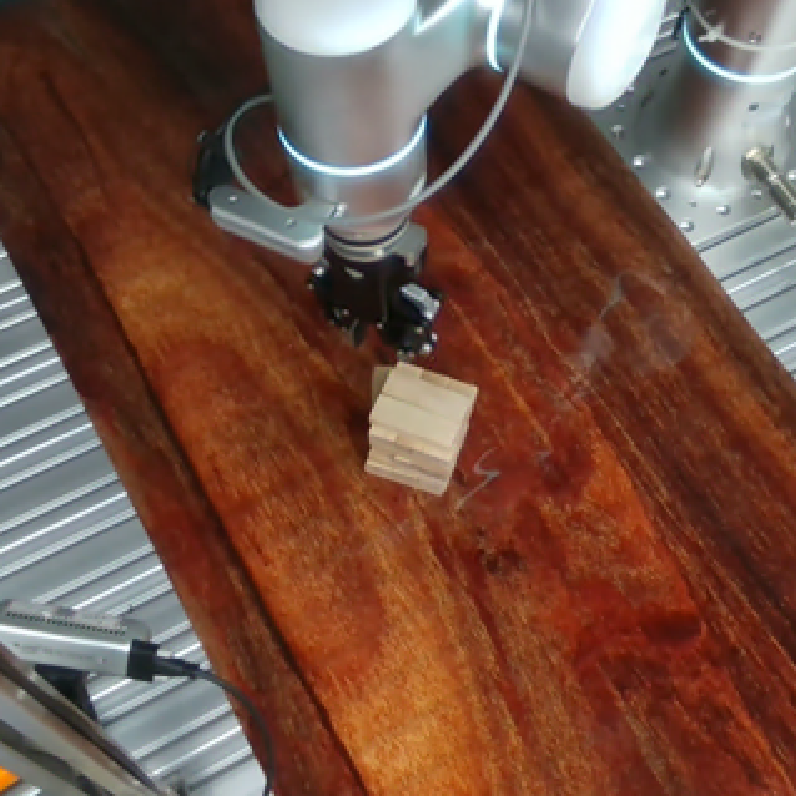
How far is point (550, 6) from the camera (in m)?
0.707
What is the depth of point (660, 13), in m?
0.733
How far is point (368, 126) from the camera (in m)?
0.721
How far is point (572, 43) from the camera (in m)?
0.707
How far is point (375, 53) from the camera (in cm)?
67.2
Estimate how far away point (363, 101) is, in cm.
70.1
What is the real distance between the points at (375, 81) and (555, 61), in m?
0.116
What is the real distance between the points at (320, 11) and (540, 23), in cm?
14.9
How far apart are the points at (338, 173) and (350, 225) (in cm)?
5.8
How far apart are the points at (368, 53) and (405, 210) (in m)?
0.168
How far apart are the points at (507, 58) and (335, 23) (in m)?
0.140
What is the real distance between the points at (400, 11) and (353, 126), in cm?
8.5
